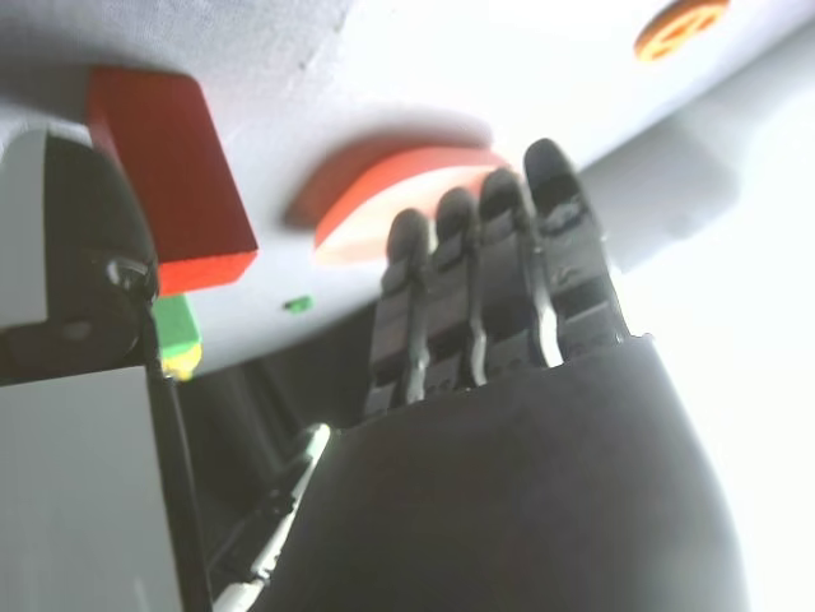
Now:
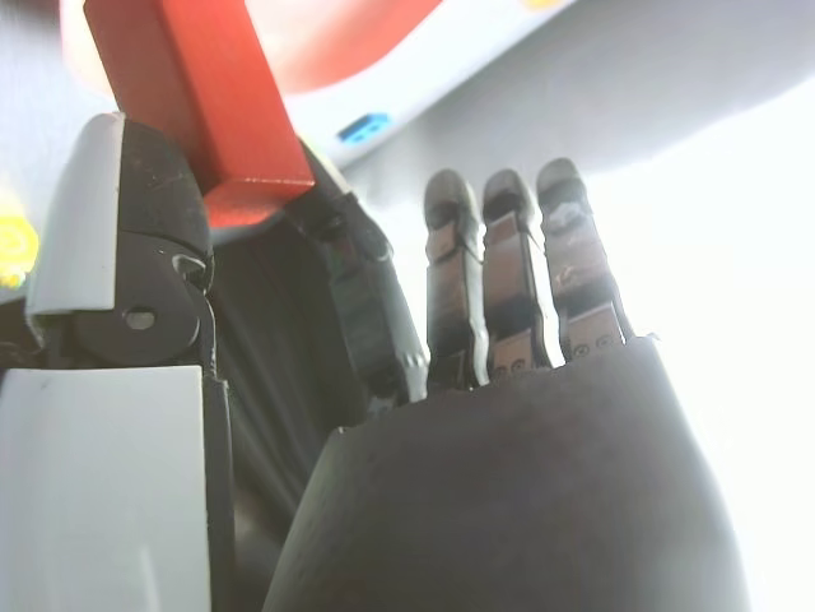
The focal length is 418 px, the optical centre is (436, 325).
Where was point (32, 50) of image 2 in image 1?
[276, 238]
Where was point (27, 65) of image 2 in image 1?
[267, 245]
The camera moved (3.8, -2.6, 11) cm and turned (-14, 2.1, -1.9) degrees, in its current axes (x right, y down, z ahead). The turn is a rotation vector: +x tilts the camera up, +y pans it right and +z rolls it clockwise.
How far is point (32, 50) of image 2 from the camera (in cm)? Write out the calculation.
In image 1: (276, 238)
Lens distortion: too large to triangulate
Depth by eye ≈ 15.7 cm
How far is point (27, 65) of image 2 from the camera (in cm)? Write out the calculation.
In image 1: (267, 245)
Lens distortion: too large to triangulate
Depth by eye ≈ 16.4 cm
